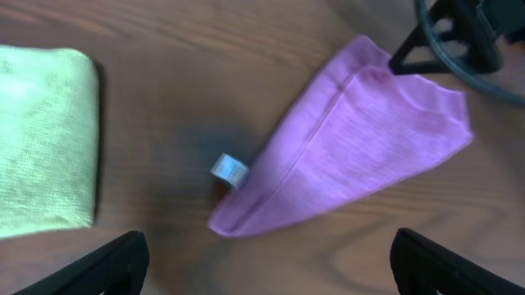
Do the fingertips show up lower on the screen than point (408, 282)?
No.

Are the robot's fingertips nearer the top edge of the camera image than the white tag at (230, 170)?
No.

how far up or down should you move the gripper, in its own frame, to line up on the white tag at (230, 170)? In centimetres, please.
3.9 cm down.

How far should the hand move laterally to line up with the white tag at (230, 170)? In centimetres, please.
2.7 cm to the left.

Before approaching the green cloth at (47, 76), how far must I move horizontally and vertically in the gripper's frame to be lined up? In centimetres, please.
14.6 cm to the left; 3.7 cm up.

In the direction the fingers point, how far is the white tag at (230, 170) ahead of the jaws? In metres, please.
~0.115 m.

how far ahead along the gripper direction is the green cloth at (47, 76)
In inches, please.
~4.3 in.

